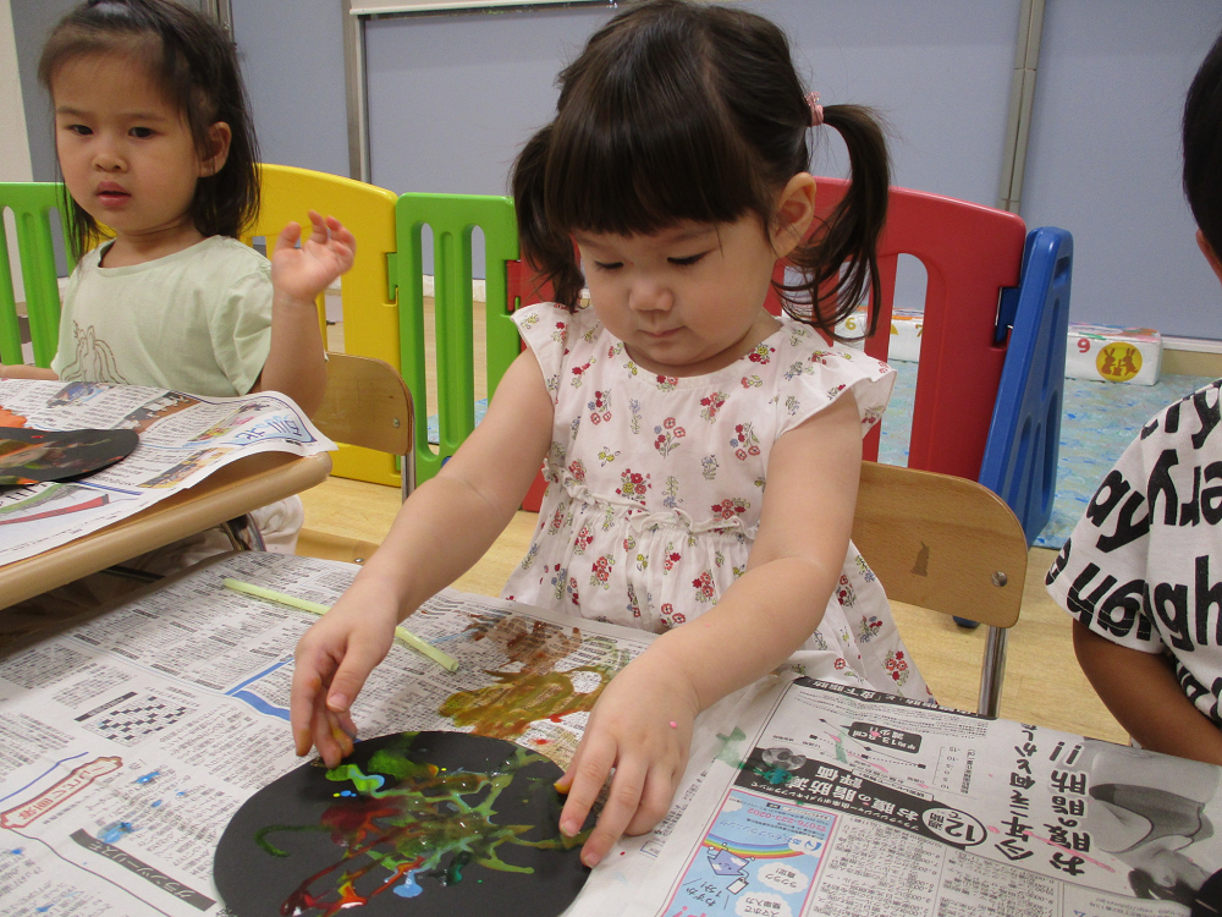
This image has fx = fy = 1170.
- how far apart the girl's floral dress at (689, 487) and point (684, 136)
Answer in centimeters. No need to be exact.
- Just about 19 centimetres.
- The girl's floral dress at (689, 487) is how far from the camera in centimeters? No need to be exact.
- Close to 64 centimetres.
- What depth would a depth sensor at the camera report for point (152, 43) in centimeters? No need to be exact.
- Around 74 centimetres.
